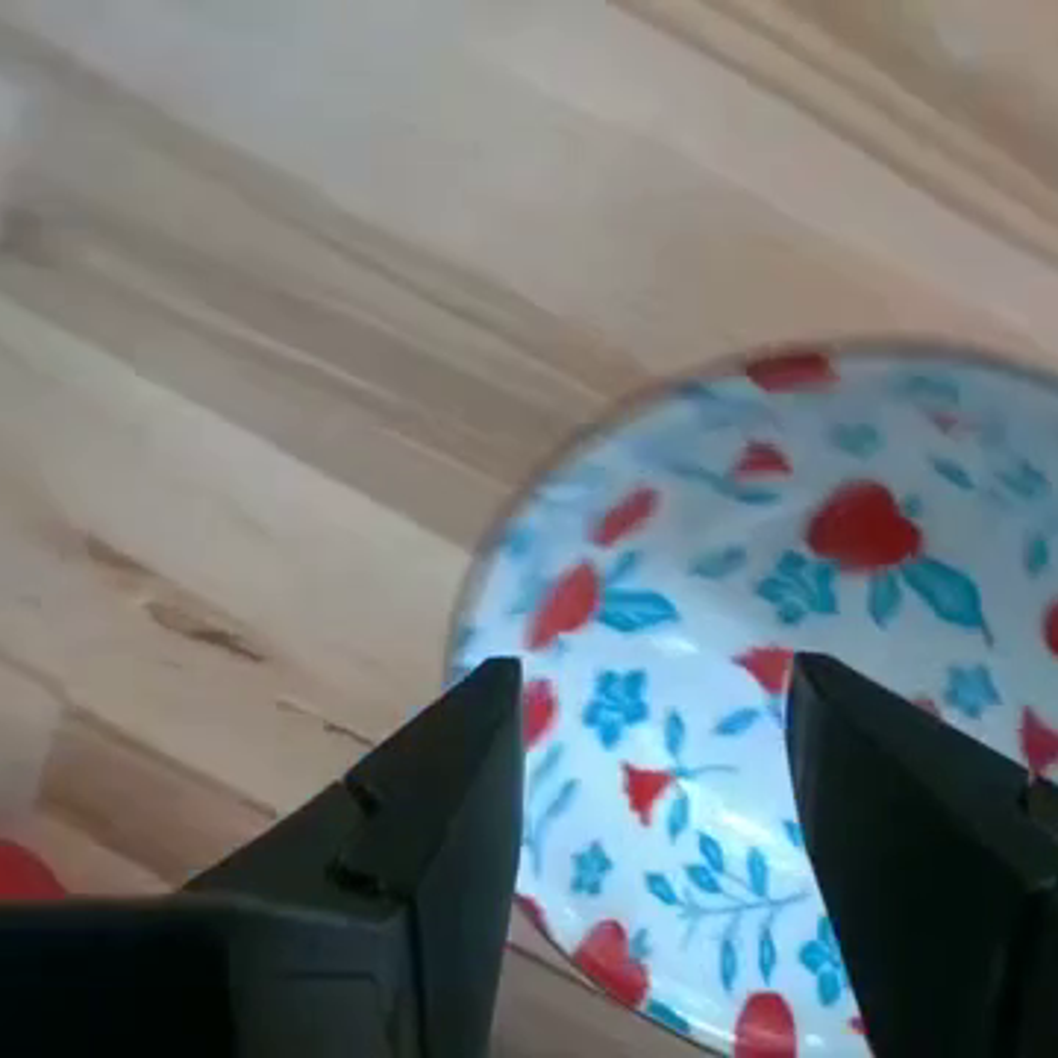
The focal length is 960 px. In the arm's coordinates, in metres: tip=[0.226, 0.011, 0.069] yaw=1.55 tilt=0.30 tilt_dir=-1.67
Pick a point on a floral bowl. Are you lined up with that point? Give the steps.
Floral bowl: pixel (889, 504)
Going straight down, the gripper lands at: (752, 509)
Gap right in the picture: about 0.023 m
Gap up in the picture: about 0.002 m
Picture right, in the arm's axes = (cos(yaw), sin(yaw)) = (cos(1.55), sin(1.55)) = (0.021, 1.000)
Picture up, in the arm's axes = (-sin(yaw), cos(yaw)) = (-1.000, 0.021)
Move = gap right * picture right + gap up * picture up = 0.023 * (0.021, 1.000) + 0.002 * (-1.000, 0.021) = (-0.002, 0.023) m
Goal = tip + move = (0.226, 0.011) + (-0.002, 0.023) = (0.224, 0.034) m
Length of the move = sqrt((-0.002)^2 + 0.023^2) = 0.023 m
Lined up (within 0.02 m)? 0.023 >= 0.02, so no
